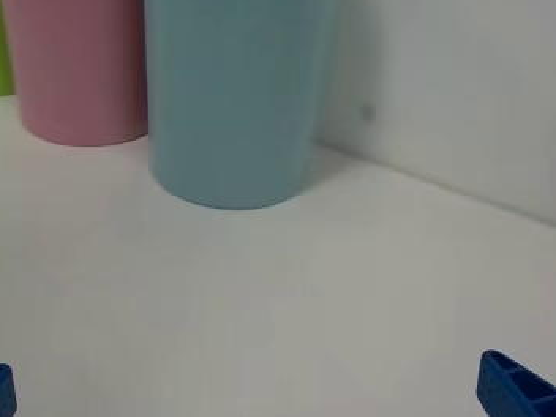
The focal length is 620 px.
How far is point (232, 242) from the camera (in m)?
0.500
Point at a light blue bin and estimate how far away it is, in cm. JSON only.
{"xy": [240, 26], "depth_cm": 44.9}
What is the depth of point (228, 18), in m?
0.447
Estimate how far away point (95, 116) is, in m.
0.596
